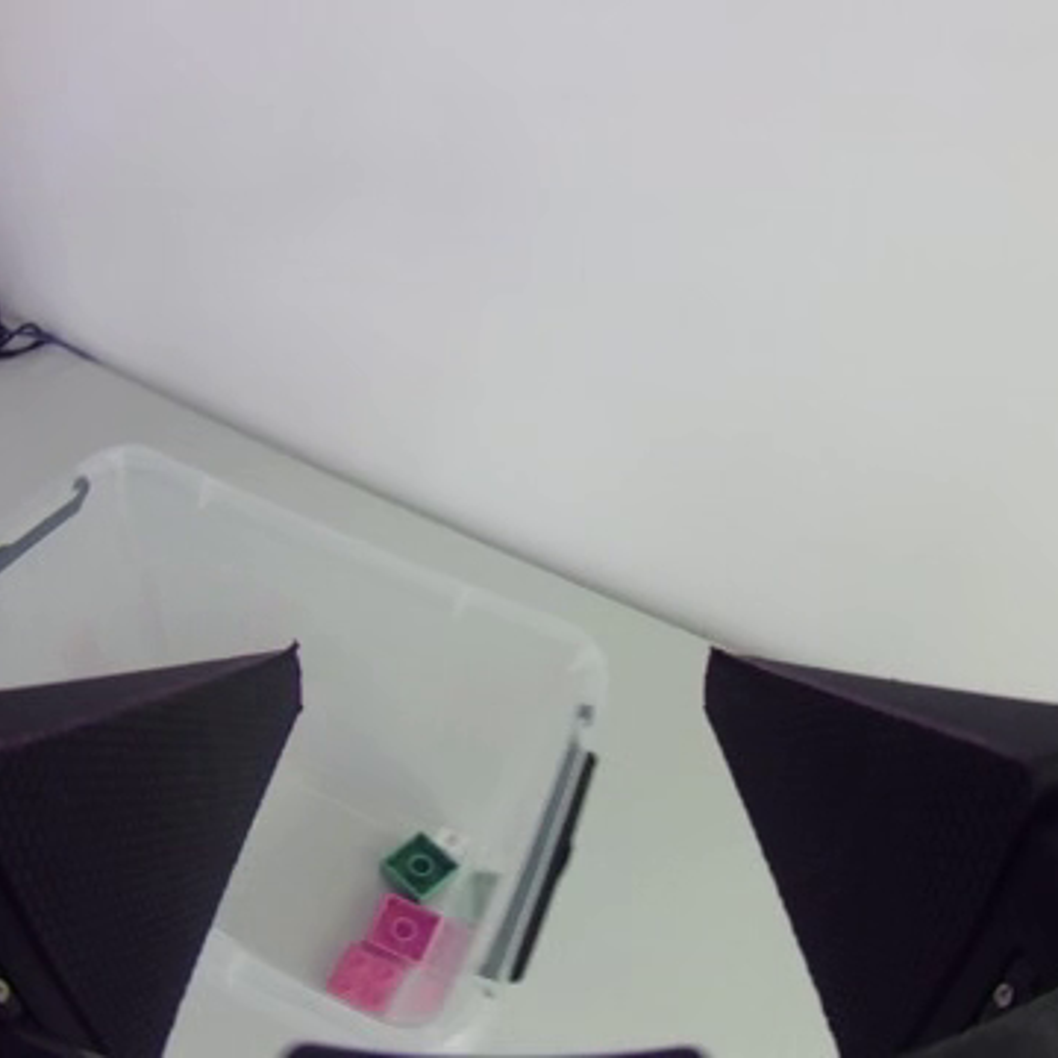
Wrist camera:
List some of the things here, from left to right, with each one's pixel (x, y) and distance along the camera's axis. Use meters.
- pink toy block: [365, 977]; 0.265 m
- pink toy block: [401, 927]; 0.293 m
- green toy block: [418, 868]; 0.325 m

